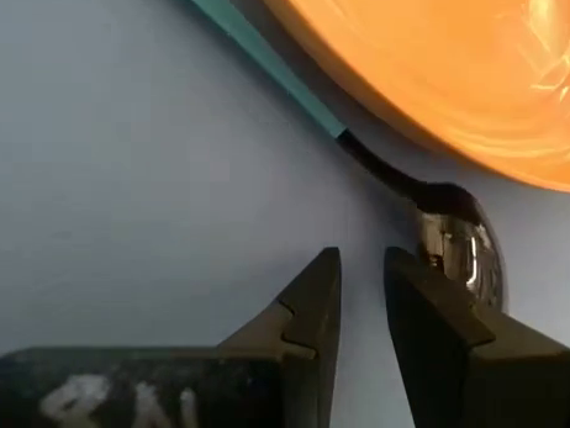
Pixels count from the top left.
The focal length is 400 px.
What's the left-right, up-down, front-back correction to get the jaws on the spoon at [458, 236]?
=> 29 mm right; 5 mm up; 13 mm forward.
